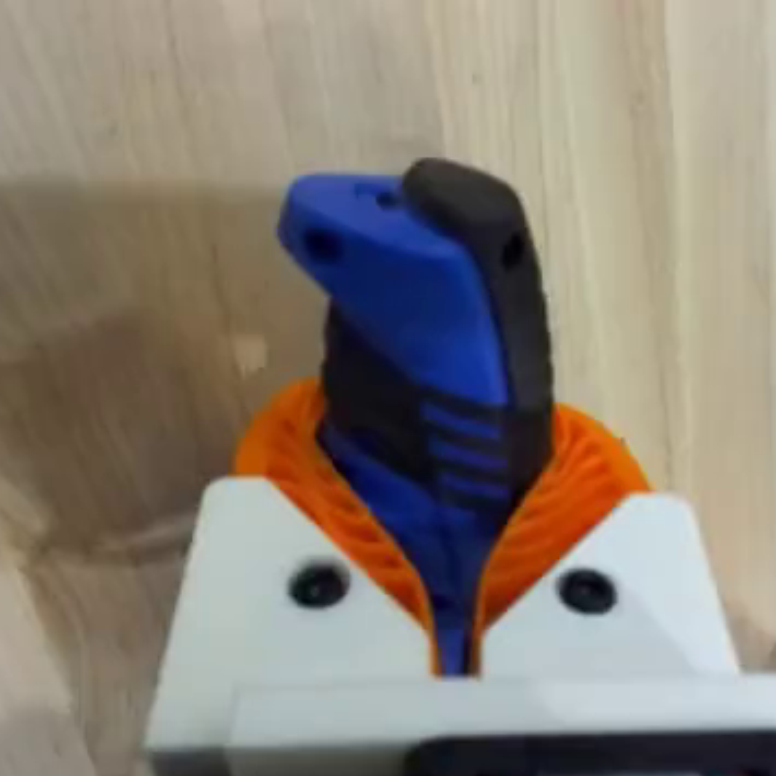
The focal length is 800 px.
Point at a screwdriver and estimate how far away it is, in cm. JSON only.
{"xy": [425, 328], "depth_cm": 15.1}
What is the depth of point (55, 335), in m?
0.19
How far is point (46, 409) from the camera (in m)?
0.19
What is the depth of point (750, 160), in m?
0.30
